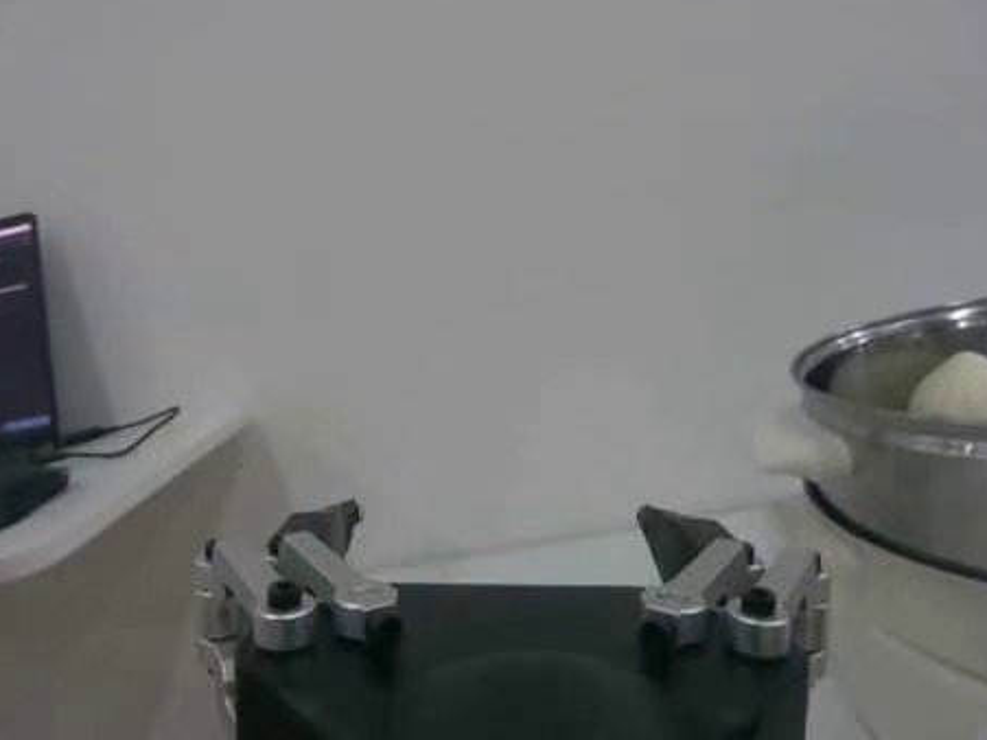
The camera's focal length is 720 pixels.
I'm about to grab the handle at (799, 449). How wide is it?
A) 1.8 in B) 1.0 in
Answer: A
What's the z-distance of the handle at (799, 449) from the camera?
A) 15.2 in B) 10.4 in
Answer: A
